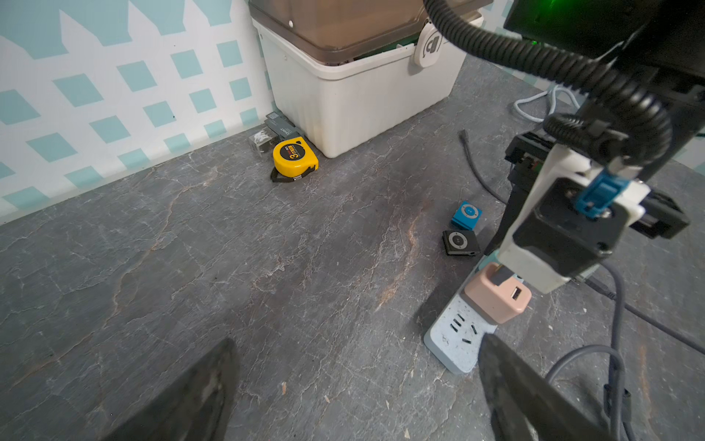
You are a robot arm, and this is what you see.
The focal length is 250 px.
**If you stuck a marker halfway between the power strip at <459, 328> and the tape measure at <295, 157>, which side of the marker would the tape measure at <295, 157> be on, right or left?**
Left.

**Subtracting the camera distance of the tape measure at <295, 157> from that of the power strip at <459, 328>, is the result positive or negative?**
Negative.

**Ignoring the half of the frame that the power strip at <459, 328> is in, which half remains to look at, right or left?**
Left.

**In a camera frame with z pointing forward, is the z-offset from the tape measure at <295, 157> to the power strip at <459, 328> negative or positive?**
Negative.

